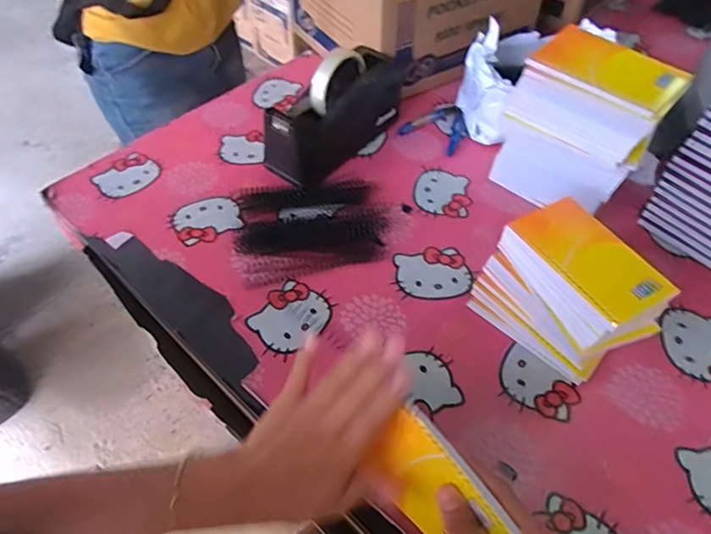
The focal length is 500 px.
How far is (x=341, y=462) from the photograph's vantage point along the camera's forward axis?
360 millimetres

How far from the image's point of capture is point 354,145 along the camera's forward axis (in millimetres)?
669

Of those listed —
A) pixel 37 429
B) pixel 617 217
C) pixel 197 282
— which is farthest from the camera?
pixel 37 429

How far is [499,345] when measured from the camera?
0.50 meters

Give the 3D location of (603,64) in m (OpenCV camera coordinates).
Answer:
(0.246, -0.200, 0.494)

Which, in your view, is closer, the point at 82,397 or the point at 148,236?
the point at 148,236

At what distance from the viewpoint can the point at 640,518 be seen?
1.318 ft

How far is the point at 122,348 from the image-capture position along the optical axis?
59.66 inches

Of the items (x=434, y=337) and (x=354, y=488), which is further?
(x=434, y=337)

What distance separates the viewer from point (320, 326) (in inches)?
20.08

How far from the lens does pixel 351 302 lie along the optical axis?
529 millimetres

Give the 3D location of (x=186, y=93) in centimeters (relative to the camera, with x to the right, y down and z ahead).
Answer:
(-28.5, -29.2, 84.3)

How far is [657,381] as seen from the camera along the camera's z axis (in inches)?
18.69

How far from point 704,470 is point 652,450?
0.136ft

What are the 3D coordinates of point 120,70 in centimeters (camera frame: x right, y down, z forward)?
(-37.9, -31.6, 80.6)

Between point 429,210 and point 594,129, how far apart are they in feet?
0.67

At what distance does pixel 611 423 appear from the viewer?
1.474 feet

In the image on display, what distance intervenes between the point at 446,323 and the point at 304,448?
21.1 cm

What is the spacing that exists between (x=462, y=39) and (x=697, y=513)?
2.102ft

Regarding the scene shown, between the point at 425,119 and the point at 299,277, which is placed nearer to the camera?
the point at 299,277

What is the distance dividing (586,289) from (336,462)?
25.0 cm

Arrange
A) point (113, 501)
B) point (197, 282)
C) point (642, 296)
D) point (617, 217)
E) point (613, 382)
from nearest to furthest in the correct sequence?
point (113, 501) → point (642, 296) → point (613, 382) → point (197, 282) → point (617, 217)

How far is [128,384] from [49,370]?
0.807 feet
